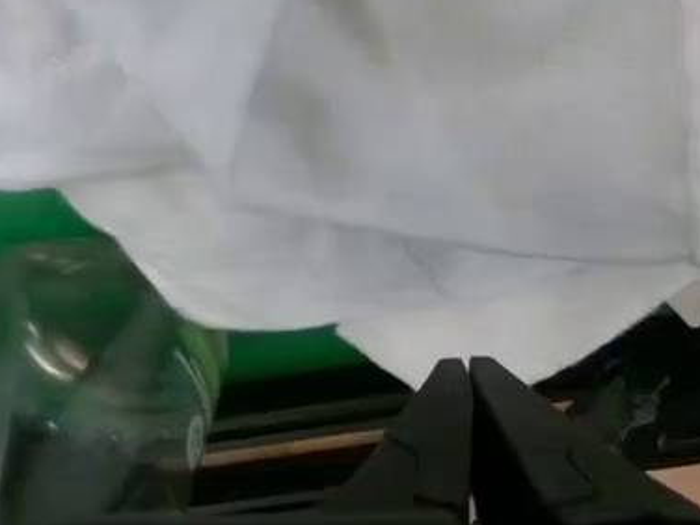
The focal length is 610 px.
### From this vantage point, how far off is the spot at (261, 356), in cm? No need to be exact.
23 cm from the camera.

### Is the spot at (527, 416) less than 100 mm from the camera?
Yes

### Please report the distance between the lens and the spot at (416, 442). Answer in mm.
Approximately 69 mm.

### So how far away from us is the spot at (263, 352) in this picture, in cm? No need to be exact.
Approximately 23 cm.

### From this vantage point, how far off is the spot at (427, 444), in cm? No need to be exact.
7 cm from the camera.

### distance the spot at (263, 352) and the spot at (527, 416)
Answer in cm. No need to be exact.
The distance is about 17 cm.

